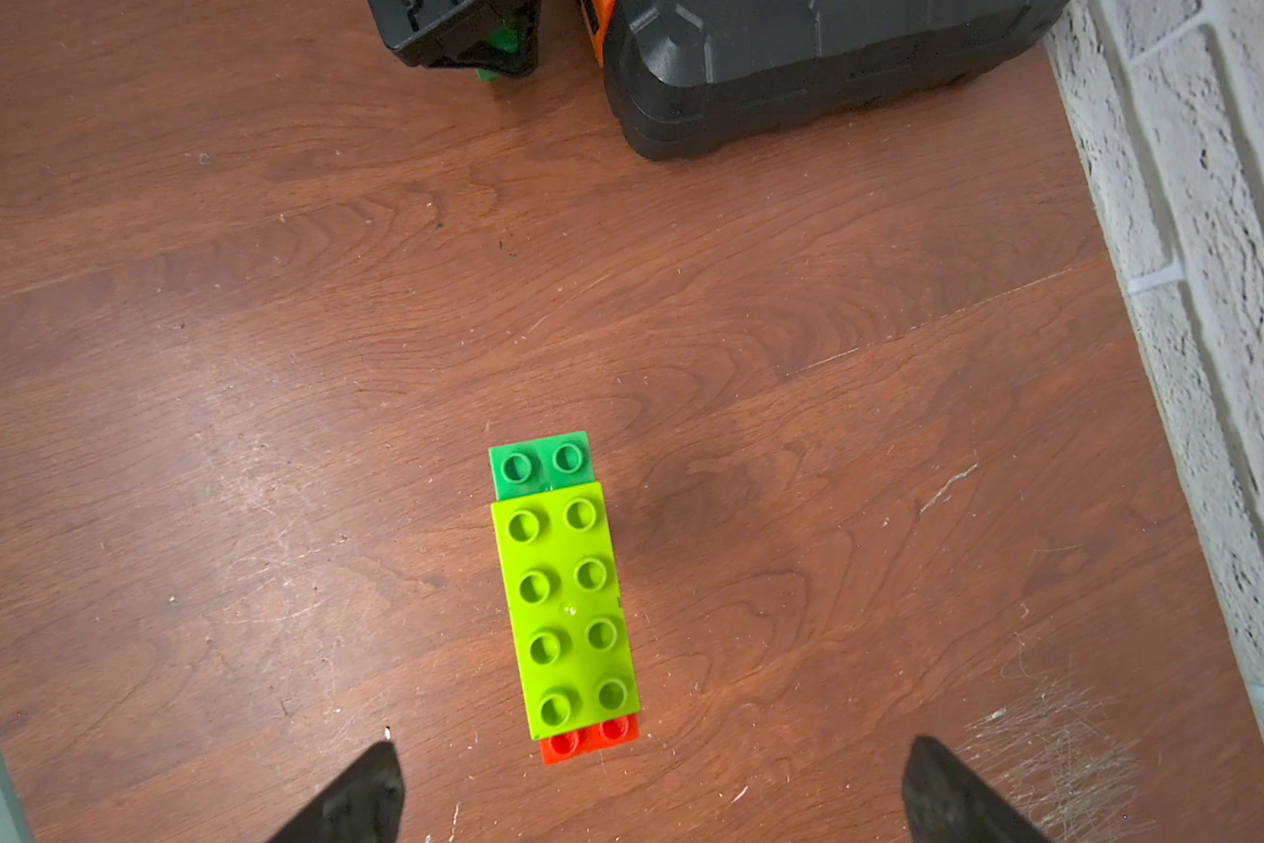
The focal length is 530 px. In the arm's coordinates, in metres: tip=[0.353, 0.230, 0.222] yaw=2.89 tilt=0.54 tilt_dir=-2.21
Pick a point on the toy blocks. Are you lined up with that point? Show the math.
Toy blocks: pixel (572, 610)
Where the gripper would land: (614, 663)
Error right in the picture ≈ -0.012 m
Error up in the picture ≈ 0.015 m
Picture right, in the arm's axes = (cos(yaw), sin(yaw)) = (cos(2.89), sin(2.89)) = (-0.969, 0.249)
Picture up, in the arm's axes = (-sin(yaw), cos(yaw)) = (-0.249, -0.969)
Move = error right × picture right + error up × picture up = -0.012 × (-0.969, 0.249) + 0.015 × (-0.249, -0.969) = (0.008, -0.018) m
Target = tip + move = (0.353, 0.230) + (0.008, -0.018) = (0.361, 0.212) m
Distance to move = √(0.008² + (-0.018)²) = 0.01970 m
Lined up (within 0.02 m)? 0.01970 < 0.02, so yes
